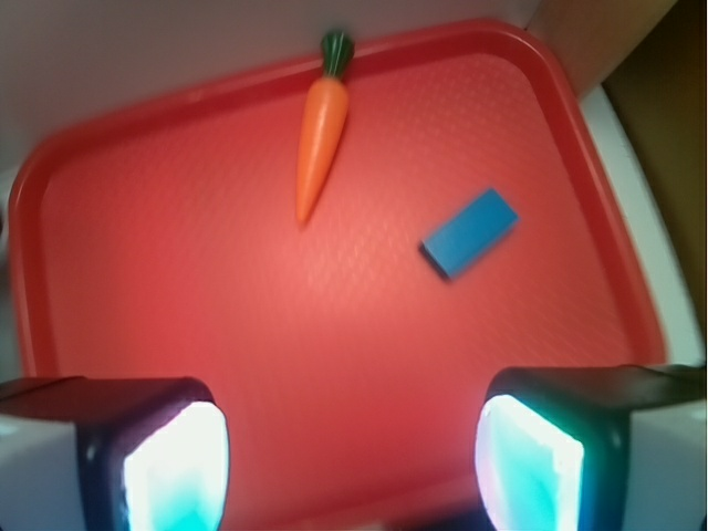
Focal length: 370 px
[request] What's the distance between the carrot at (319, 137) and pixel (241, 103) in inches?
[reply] 2.9
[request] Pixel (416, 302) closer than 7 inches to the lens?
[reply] no
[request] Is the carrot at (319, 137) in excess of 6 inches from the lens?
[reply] yes
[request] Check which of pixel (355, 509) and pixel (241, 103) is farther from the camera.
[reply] pixel (241, 103)
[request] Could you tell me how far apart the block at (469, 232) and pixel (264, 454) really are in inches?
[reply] 8.0
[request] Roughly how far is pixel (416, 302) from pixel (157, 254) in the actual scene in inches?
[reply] 7.5
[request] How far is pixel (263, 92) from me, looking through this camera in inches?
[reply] 10.8
